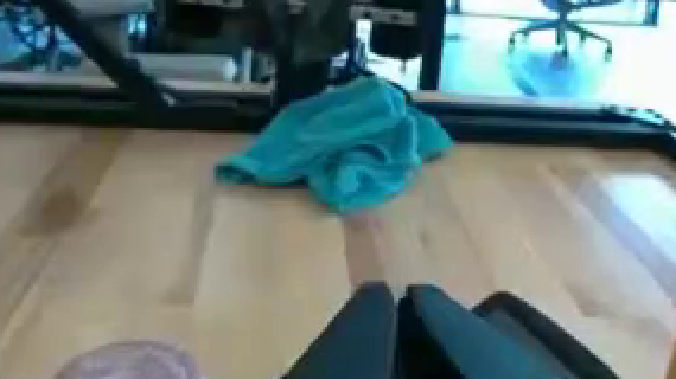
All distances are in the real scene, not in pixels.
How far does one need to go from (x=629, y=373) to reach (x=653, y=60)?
456.0 centimetres

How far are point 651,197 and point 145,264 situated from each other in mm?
421

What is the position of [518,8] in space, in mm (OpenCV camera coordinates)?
(1156, -1166, 4942)

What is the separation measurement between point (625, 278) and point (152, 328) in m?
0.306

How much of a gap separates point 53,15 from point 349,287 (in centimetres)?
39.8

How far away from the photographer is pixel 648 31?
4.882m

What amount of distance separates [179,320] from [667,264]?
1.098 ft

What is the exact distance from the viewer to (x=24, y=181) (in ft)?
1.952

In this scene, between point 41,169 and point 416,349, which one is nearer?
point 416,349

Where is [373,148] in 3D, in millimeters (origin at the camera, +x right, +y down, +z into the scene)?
(28, -34, 623)

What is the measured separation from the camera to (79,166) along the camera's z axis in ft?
2.060

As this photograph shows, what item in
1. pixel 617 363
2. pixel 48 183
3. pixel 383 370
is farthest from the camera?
pixel 48 183

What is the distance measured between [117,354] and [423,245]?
260 millimetres

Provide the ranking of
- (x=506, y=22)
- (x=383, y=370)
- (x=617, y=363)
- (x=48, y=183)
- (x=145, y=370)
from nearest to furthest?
(x=383, y=370) < (x=145, y=370) < (x=617, y=363) < (x=48, y=183) < (x=506, y=22)

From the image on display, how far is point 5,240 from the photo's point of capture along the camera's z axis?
50.3 centimetres

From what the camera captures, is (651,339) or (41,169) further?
(41,169)

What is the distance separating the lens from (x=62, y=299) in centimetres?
44.1

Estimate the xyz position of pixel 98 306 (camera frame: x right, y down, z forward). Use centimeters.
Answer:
(-13.7, 6.7, 43.8)

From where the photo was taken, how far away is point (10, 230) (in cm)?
51.4

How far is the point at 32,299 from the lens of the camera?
43.9 cm

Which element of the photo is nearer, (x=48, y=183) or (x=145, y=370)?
(x=145, y=370)

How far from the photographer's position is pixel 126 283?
1.517 ft

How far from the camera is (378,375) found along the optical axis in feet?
0.247
